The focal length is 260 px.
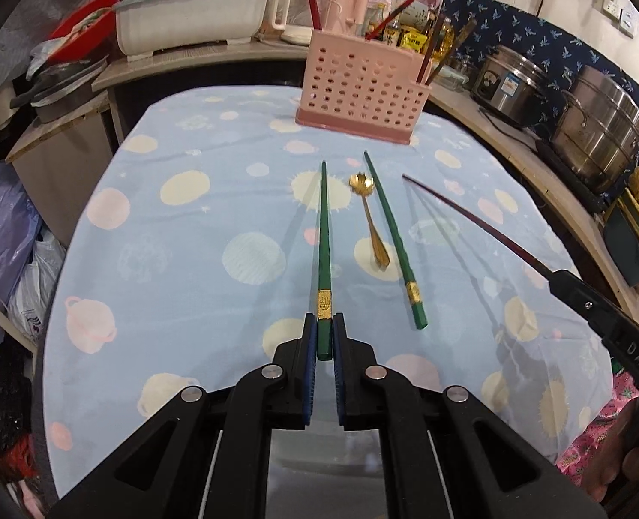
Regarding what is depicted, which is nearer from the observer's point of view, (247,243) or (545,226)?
(247,243)

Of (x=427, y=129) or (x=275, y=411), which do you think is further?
(x=427, y=129)

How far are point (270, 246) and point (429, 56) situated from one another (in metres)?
0.308

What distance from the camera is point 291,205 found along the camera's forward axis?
0.780 feet

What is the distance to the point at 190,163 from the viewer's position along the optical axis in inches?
9.87

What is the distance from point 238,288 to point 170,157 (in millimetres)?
193

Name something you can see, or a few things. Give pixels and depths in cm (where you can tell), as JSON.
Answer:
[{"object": "green chopstick", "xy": [324, 248], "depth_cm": 20.1}, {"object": "table", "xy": [174, 240], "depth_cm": 19.1}, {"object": "pink utensil holder", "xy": [358, 96], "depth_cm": 31.2}, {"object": "steel pot", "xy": [602, 133]}, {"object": "rice cooker", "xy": [512, 85], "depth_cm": 53.0}, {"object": "white tub", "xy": [191, 19]}]

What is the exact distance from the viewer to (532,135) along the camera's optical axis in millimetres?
707

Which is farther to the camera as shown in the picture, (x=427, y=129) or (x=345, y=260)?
(x=427, y=129)

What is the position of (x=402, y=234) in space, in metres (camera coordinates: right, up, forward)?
(0.079, 0.023, 0.242)

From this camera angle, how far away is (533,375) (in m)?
0.167

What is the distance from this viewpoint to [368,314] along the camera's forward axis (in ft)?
0.607

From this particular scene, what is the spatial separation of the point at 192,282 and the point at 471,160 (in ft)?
1.557

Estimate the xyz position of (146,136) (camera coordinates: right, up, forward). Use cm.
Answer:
(-23.4, 16.3, 26.9)

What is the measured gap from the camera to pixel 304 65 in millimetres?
574

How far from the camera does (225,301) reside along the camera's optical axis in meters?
0.171

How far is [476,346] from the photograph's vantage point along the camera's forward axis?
7.11 inches

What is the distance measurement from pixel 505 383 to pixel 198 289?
0.253 m
